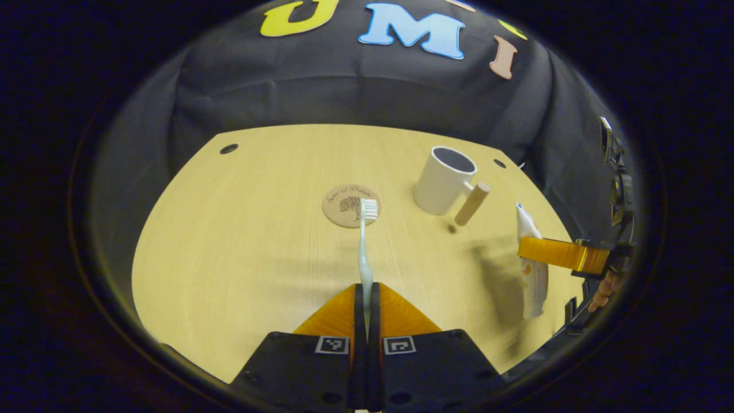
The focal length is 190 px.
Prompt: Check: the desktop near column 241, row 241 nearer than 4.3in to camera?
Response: no

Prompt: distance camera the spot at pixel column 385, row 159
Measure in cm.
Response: 40.7cm

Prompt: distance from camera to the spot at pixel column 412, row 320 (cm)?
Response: 8.7cm

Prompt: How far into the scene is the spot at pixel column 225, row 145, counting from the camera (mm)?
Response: 410mm

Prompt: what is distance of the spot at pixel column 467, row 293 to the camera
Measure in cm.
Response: 20.1cm

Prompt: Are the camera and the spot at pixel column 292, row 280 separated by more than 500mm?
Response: no

